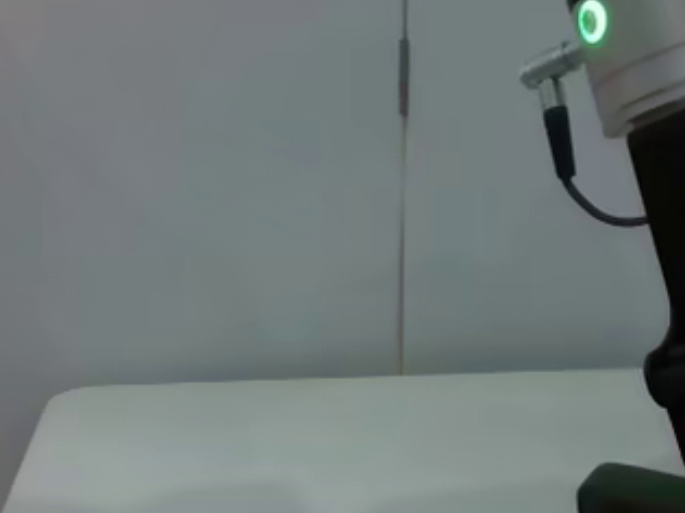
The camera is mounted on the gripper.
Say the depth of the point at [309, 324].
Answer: Approximately 810 mm
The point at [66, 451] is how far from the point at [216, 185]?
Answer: Approximately 188 mm
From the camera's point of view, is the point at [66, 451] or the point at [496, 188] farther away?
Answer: The point at [496, 188]
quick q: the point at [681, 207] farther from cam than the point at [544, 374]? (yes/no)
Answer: No
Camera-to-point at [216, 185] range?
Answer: Approximately 777 mm
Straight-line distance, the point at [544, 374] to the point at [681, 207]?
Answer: Approximately 416 mm
